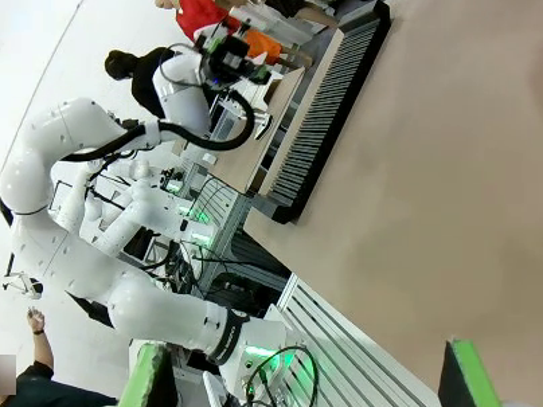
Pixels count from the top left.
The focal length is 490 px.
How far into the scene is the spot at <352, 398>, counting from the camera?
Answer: approx. 76.7 centimetres
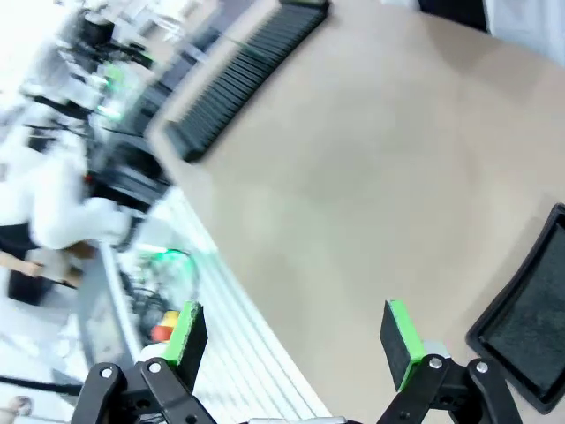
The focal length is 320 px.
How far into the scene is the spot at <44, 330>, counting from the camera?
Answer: approx. 208.5 centimetres
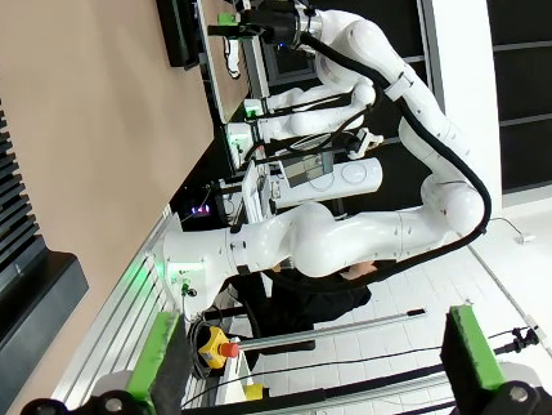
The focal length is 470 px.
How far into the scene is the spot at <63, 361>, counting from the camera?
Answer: approx. 33.6 centimetres
